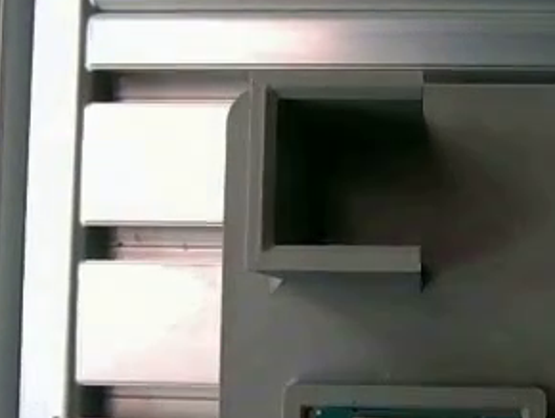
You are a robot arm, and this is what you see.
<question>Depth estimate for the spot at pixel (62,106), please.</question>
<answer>~20.3 cm</answer>
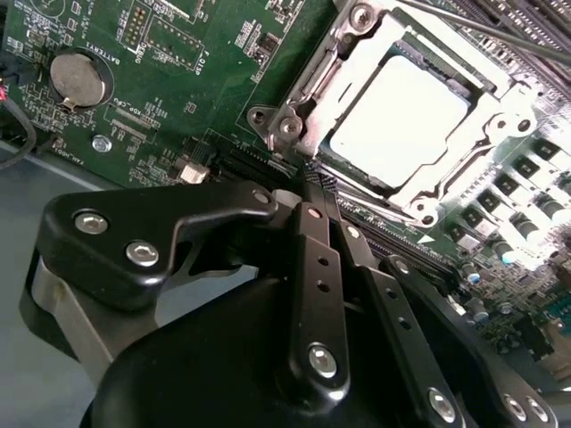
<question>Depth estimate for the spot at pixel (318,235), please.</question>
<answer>~10.5 cm</answer>
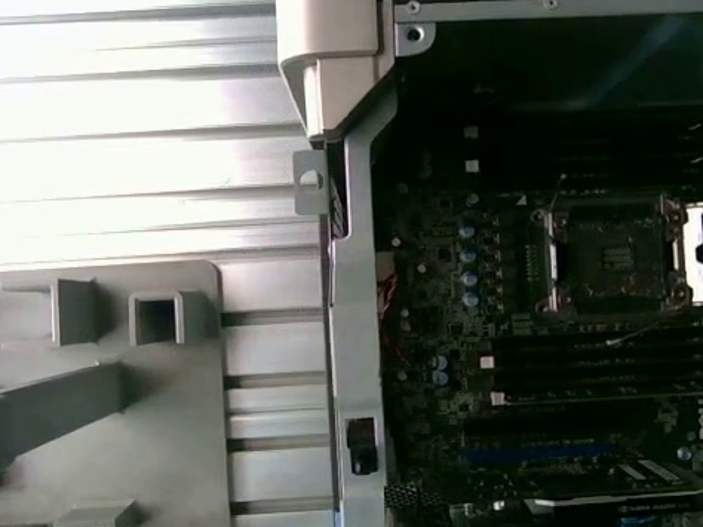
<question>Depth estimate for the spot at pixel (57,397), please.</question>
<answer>~29.5 cm</answer>
